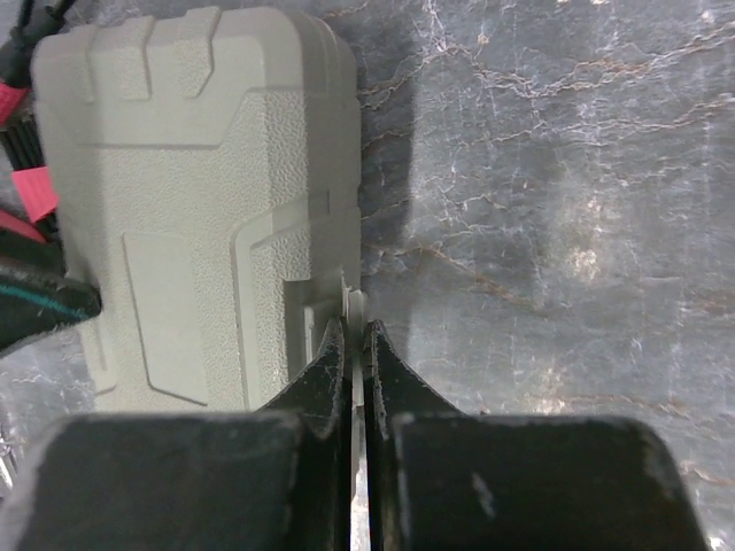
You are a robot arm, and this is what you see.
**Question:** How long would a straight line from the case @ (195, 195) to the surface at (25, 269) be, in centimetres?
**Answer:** Around 7.0 cm.

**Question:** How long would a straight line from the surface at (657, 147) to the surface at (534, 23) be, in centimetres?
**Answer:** Around 5.6 cm.

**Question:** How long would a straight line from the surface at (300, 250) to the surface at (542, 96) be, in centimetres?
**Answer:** Around 9.6 cm.

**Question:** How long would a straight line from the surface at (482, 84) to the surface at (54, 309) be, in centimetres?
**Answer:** Around 17.5 cm.

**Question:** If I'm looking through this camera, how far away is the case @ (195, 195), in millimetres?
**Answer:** Around 147 mm.

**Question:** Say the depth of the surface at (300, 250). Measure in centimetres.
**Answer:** Around 14.2 cm.

